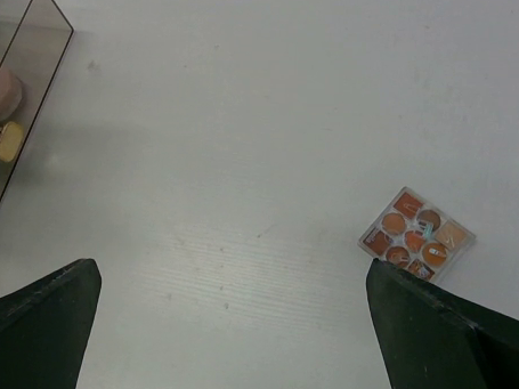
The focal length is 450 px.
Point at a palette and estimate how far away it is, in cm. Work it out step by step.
Pixel: (412, 235)
Opposite edges: (380, 213), (450, 265)
Size in pixels = √((450 − 380)² + (265 − 213)²) = 87 px
True size ≈ 6.9 cm
Distance from the camera = focal length × true size ÷ size in pixels = 450 × 6.9 ÷ 87 = 35.7 cm
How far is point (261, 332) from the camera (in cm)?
37.8
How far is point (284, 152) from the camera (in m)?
0.424
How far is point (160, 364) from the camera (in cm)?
38.5
